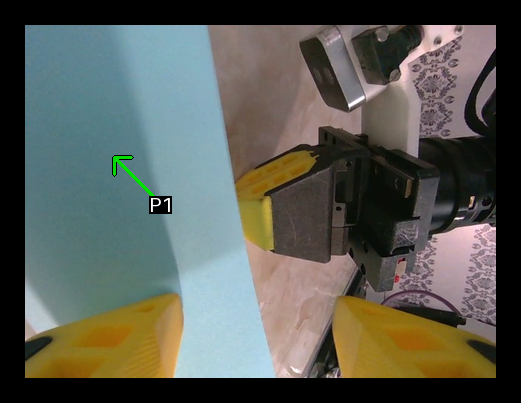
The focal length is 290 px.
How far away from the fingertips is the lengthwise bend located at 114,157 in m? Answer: 0.063
